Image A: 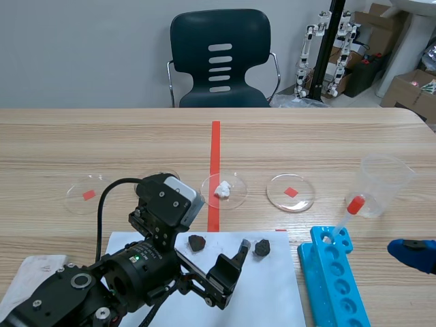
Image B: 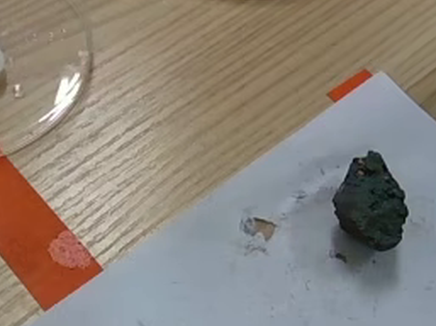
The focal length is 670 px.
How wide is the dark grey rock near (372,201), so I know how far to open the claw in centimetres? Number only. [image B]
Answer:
1.8
